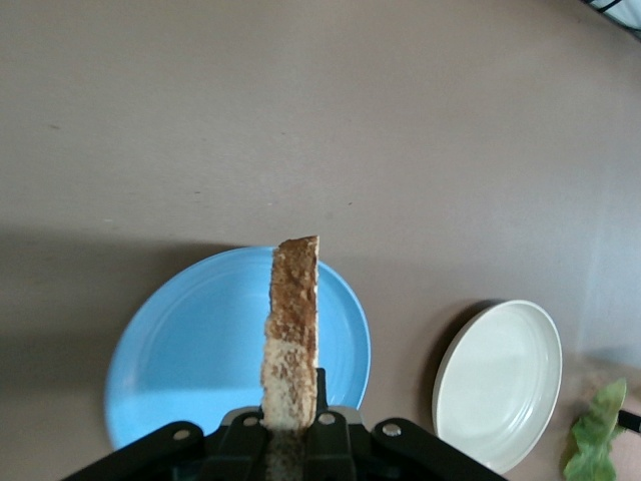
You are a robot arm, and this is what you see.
The camera is separated from the blue plate at pixel (191, 351) by 28.5 cm.
The surface at (309, 326) has a depth from the camera of 12.0 cm.
The estimated depth of the surface at (553, 278) from the camera is 49.5 cm.
Of the two, the surface at (418, 209) and the surface at (21, 371), the farther is the surface at (418, 209).
The distance separating the surface at (390, 281) and the surface at (418, 209) is roughly 7.6 cm.
Between the surface at (390, 281) and the surface at (565, 294), the lens is nearest to the surface at (390, 281).
